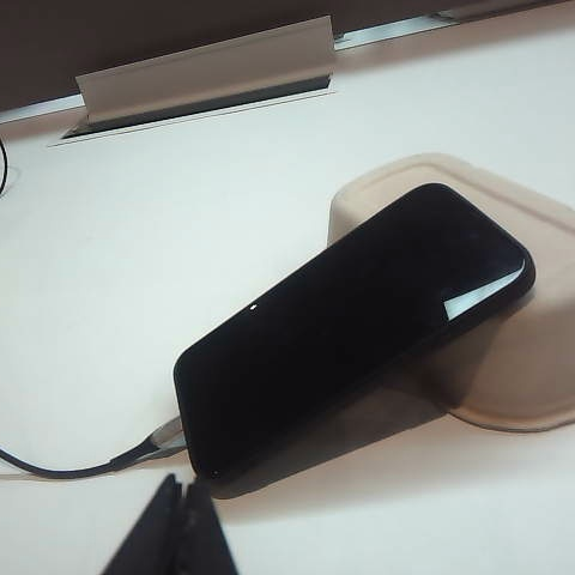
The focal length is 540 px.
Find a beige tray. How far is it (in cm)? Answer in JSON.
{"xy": [532, 370], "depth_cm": 21.7}
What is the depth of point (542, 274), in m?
0.22
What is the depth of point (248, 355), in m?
0.26
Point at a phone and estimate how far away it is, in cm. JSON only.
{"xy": [425, 268], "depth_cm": 23.1}
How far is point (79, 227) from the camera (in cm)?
51.0
